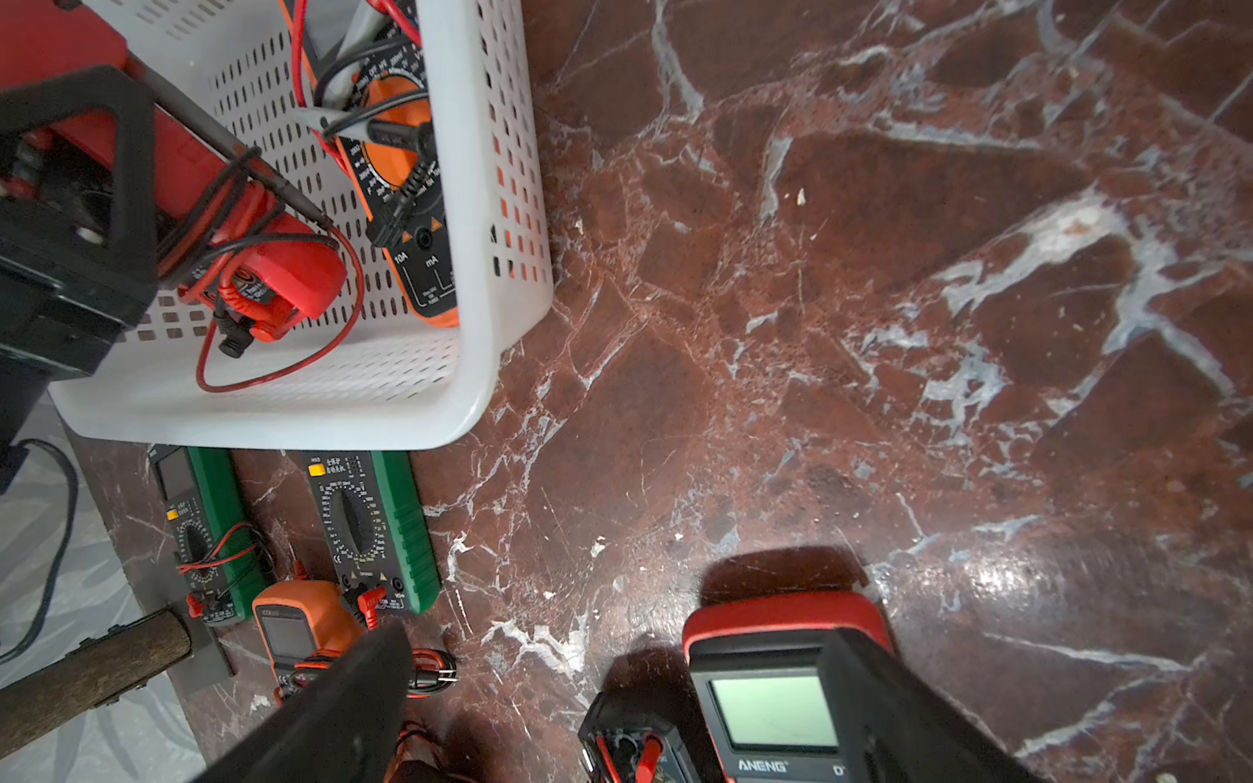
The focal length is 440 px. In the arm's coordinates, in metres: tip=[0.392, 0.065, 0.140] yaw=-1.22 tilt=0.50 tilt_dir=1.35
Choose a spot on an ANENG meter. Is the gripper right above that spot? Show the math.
ANENG meter: pixel (750, 643)
Where the gripper would land: (728, 453)
Error right in the image ~ 0.019 m
Error up in the image ~ -0.070 m
Image right, in the arm's axes = (cos(yaw), sin(yaw)) = (cos(-1.22), sin(-1.22)) = (0.344, -0.939)
Image up, in the arm's axes = (-sin(yaw), cos(yaw)) = (0.939, 0.344)
Move = error right * image right + error up * image up = 0.019 * (0.344, -0.939) + (-0.070) * (0.939, 0.344) = (-0.059, -0.042) m
Goal = tip + move = (0.392, 0.065) + (-0.059, -0.042) = (0.333, 0.023) m
Distance to move = sqrt((-0.059)**2 + (-0.042)**2) = 0.072 m
Lined up (within 0.02 m)? 0.072 >= 0.02, so no
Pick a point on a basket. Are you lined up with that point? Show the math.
Basket: pixel (406, 398)
Where the gripper would land: (728, 453)
Error right in the image ~ -0.099 m
Error up in the image ~ 0.036 m
Image right, in the arm's axes = (cos(yaw), sin(yaw)) = (cos(-1.22), sin(-1.22)) = (0.344, -0.939)
Image up, in the arm's axes = (-sin(yaw), cos(yaw)) = (0.939, 0.344)
Move = error right * image right + error up * image up = -0.099 * (0.344, -0.939) + 0.036 * (0.939, 0.344) = (0.000, 0.105) m
Goal = tip + move = (0.392, 0.065) + (0.000, 0.105) = (0.392, 0.170) m
Distance to move = sqrt(0.000**2 + 0.105**2) = 0.105 m
Lined up (within 0.02 m)? 0.105 >= 0.02, so no
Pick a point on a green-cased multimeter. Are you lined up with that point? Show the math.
Green-cased multimeter: pixel (363, 485)
Where the gripper would land: (728, 453)
Error right in the image ~ -0.229 m
Error up in the image ~ -0.045 m
Image right, in the arm's axes = (cos(yaw), sin(yaw)) = (cos(-1.22), sin(-1.22)) = (0.344, -0.939)
Image up, in the arm's axes = (-sin(yaw), cos(yaw)) = (0.939, 0.344)
Move = error right * image right + error up * image up = -0.229 * (0.344, -0.939) + (-0.045) * (0.939, 0.344) = (-0.121, 0.200) m
Goal = tip + move = (0.392, 0.065) + (-0.121, 0.200) = (0.271, 0.265) m
Distance to move = sqrt((-0.121)**2 + 0.200**2) = 0.234 m
Lined up (within 0.02 m)? 0.234 >= 0.02, so no
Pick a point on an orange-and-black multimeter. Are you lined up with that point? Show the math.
Orange-and-black multimeter: pixel (307, 621)
Where the gripper would land: (728, 453)
Error right in the image ~ -0.287 m
Error up in the image ~ -0.149 m
Image right, in the arm's axes = (cos(yaw), sin(yaw)) = (cos(-1.22), sin(-1.22)) = (0.344, -0.939)
Image up, in the arm's axes = (-sin(yaw), cos(yaw)) = (0.939, 0.344)
Move = error right * image right + error up * image up = -0.287 * (0.344, -0.939) + (-0.149) * (0.939, 0.344) = (-0.239, 0.218) m
Goal = tip + move = (0.392, 0.065) + (-0.239, 0.218) = (0.153, 0.283) m
Distance to move = sqrt((-0.239)**2 + 0.218**2) = 0.323 m
Lined up (within 0.02 m)? 0.323 >= 0.02, so no
